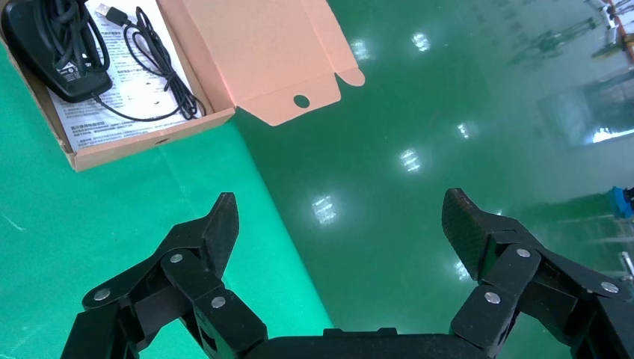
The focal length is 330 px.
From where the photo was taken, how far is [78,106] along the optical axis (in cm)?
35.1

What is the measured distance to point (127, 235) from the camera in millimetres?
351

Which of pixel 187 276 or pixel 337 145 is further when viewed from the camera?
pixel 337 145

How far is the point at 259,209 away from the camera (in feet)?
1.470

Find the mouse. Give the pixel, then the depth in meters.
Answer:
[44, 52], 0.329 meters

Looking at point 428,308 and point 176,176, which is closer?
point 176,176

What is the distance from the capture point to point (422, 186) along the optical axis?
0.553 m

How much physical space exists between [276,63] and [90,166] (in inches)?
10.09

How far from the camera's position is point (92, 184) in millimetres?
344

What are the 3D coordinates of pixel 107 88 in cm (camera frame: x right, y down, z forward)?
(-24.0, -10.7, 36.7)

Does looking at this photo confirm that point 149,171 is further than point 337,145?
No

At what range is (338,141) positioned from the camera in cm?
48.4

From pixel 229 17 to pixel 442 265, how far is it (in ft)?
1.640

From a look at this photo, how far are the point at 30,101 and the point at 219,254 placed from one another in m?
0.350

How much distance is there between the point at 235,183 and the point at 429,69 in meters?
0.447

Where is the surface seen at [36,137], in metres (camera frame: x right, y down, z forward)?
(-0.286, -0.046, 0.327)

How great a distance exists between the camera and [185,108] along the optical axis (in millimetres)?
416

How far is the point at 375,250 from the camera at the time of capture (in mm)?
494

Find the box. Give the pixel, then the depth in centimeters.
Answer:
[150,141], 35.7 centimeters
